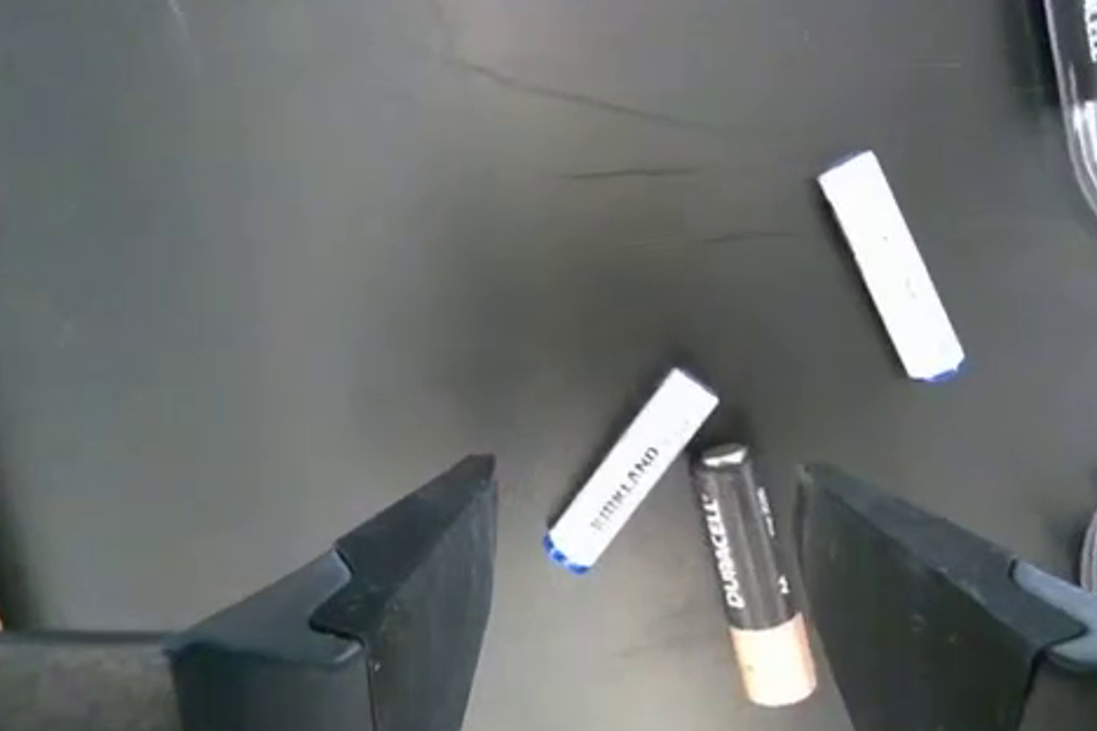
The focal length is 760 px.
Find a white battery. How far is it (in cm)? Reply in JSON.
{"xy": [631, 469], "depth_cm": 14.6}
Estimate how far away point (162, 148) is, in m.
0.15
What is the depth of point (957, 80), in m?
0.14
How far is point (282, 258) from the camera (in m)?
0.15
